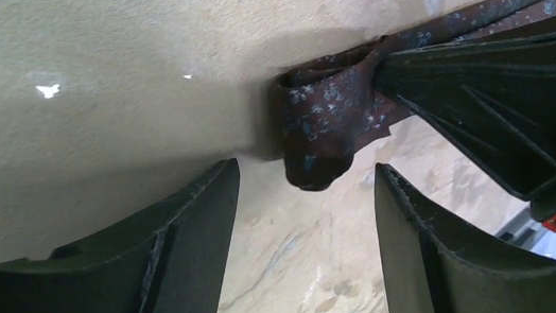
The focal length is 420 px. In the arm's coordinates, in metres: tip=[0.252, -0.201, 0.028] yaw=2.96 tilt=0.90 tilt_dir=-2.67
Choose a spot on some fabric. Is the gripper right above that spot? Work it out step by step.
Fabric: pixel (331, 111)
Where the gripper would land: (304, 170)
Offset right in the picture ~ 0.011 m
Offset up in the picture ~ 0.020 m
Picture right, in the arm's axes = (cos(yaw), sin(yaw)) = (cos(2.96), sin(2.96)) = (-0.984, 0.181)
Picture up, in the arm's axes = (-sin(yaw), cos(yaw)) = (-0.181, -0.984)
Move = offset right * picture right + offset up * picture up = 0.011 * (-0.984, 0.181) + 0.020 * (-0.181, -0.984) = (-0.014, -0.018) m
Goal = tip + move = (0.252, -0.201) + (-0.014, -0.018) = (0.238, -0.219) m
Length of the move = sqrt((-0.014)**2 + (-0.018)**2) = 0.023 m
Lined up (within 0.02 m)? 0.023 >= 0.02, so no
